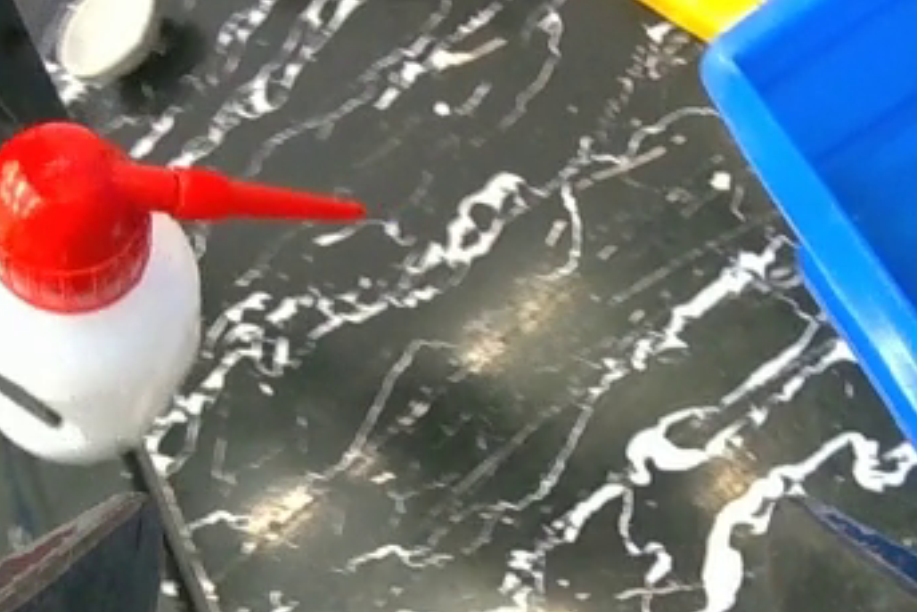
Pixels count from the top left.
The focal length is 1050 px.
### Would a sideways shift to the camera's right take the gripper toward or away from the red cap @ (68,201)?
away from

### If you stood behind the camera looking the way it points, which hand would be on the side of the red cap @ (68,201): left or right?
left

